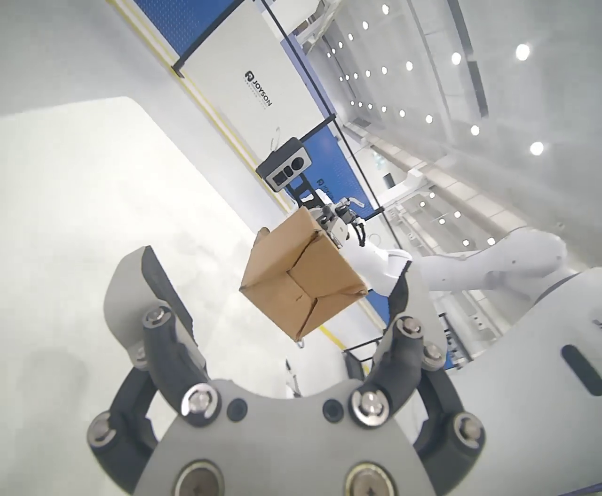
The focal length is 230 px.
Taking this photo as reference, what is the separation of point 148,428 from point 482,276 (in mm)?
611

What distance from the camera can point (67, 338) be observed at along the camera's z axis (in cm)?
20.1

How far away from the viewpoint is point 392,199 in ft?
20.310

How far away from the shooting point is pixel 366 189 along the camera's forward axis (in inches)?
133.56

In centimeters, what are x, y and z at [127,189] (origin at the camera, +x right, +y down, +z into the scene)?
(-25.6, -10.1, 35.0)

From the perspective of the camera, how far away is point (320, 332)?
7.375 feet

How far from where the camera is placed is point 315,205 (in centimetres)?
36.3

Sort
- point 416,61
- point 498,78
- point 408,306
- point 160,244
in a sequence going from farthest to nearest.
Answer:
point 416,61
point 498,78
point 160,244
point 408,306

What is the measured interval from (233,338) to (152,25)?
332.3cm

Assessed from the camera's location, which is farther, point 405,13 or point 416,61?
point 416,61

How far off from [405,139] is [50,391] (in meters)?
7.930

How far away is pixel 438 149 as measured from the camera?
552.3 centimetres

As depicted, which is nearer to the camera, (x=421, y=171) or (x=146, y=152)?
(x=146, y=152)

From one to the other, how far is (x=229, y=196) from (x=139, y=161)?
1719 mm

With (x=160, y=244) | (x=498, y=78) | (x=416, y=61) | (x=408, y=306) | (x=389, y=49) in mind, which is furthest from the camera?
(x=389, y=49)

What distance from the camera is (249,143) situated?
288.6 centimetres

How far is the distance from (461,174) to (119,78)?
6548mm

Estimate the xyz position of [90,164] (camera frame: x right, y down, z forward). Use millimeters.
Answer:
(-287, -128, 310)

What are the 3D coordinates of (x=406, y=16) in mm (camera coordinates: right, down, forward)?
(2392, -4761, 4125)

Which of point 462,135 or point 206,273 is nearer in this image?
point 206,273

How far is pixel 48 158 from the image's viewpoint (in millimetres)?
259

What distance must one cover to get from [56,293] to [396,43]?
711.6 cm

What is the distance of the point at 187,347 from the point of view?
7.4 centimetres
